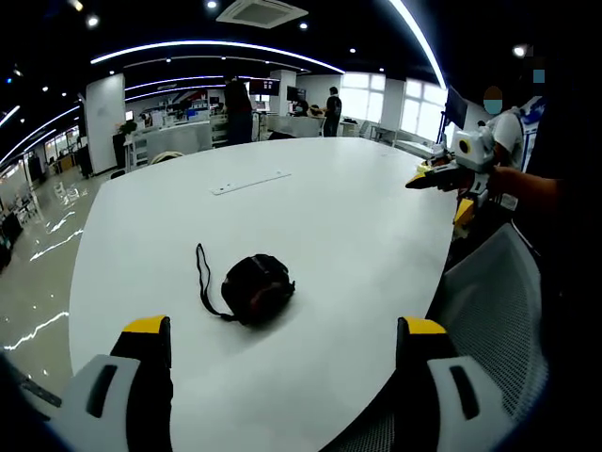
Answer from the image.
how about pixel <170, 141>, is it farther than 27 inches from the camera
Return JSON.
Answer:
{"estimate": true}
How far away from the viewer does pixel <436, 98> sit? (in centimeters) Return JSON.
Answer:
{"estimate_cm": 354.1}
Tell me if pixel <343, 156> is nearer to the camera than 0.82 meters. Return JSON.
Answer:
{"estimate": false}
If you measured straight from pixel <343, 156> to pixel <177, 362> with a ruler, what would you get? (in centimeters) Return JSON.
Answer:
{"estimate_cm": 112.4}
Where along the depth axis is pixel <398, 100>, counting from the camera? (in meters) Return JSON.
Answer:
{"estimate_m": 4.362}
